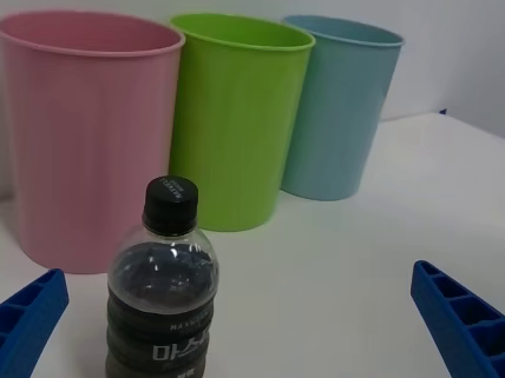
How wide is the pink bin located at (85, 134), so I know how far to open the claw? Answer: Best guess: 14 cm.
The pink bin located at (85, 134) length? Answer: 27 cm, roughly.
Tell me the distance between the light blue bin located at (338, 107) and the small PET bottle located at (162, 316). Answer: The distance is about 38 cm.
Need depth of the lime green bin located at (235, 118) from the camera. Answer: Looks like 48 cm.
